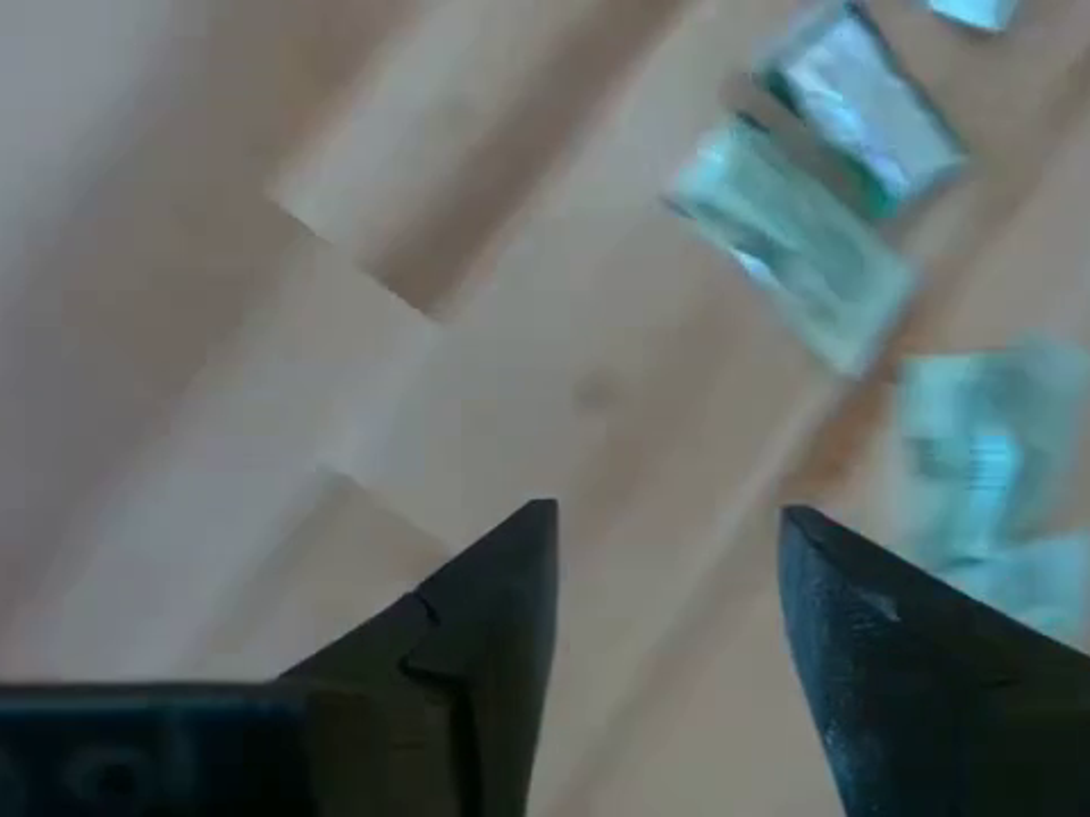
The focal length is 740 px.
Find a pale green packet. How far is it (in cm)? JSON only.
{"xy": [836, 280], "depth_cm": 18.5}
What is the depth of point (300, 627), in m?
0.17
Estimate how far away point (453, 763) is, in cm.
5.9
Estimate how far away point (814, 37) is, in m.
0.18
